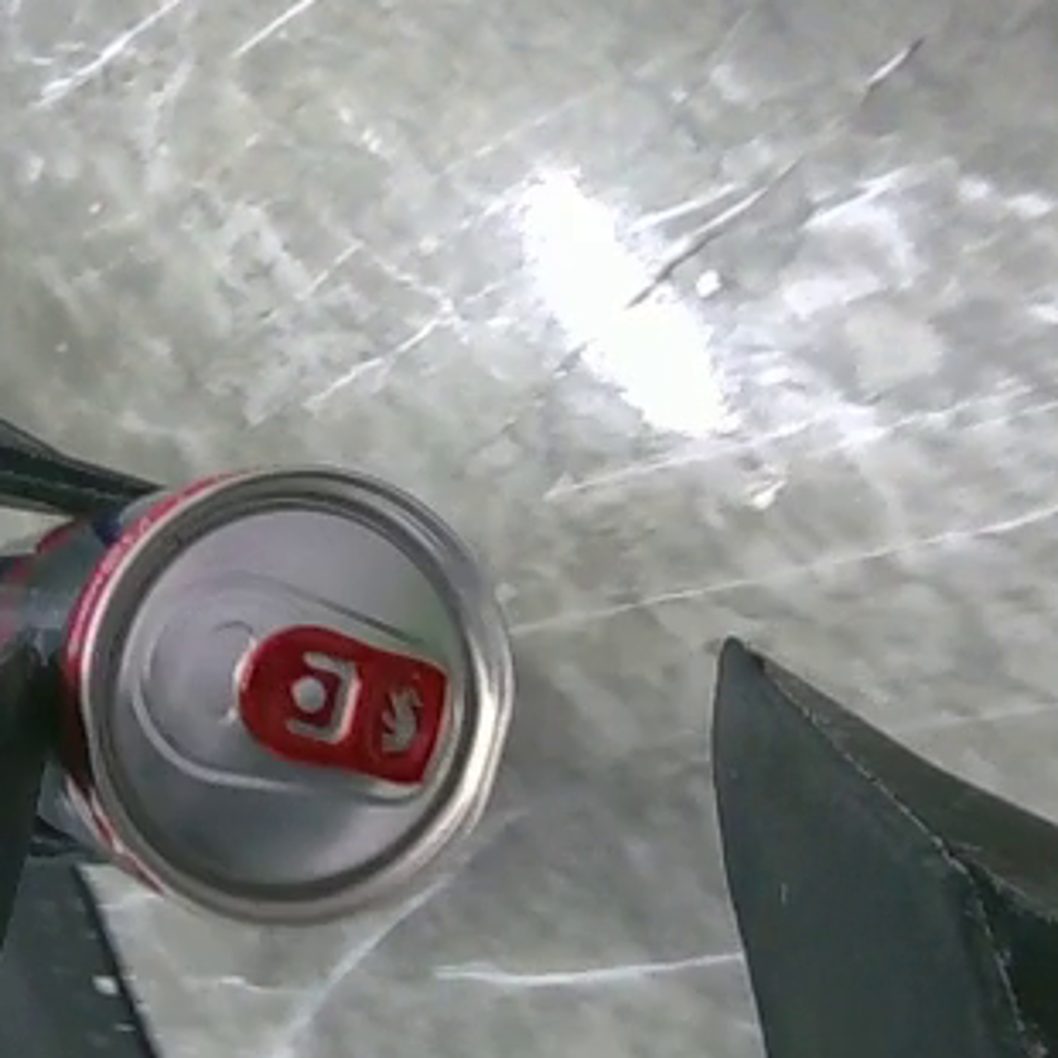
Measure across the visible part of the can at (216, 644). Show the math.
Real size ~ 5.1 cm
Endpoints: (166, 494), (309, 921)
Size in pixels = sqrt((309 - 166)**2 + (921 - 494)**2) = 450 px
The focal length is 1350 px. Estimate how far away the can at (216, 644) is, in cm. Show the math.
Distance = focal length * real size / size in pixels = 1350 * 5.1 / 450 = 15.3 cm
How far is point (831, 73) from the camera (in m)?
0.274
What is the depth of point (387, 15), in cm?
34.5
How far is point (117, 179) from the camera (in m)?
0.408
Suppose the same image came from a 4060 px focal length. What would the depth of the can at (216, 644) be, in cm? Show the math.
Distance = focal length * real size / size in pixels = 4060 * 5.1 / 450 = 46.0 cm
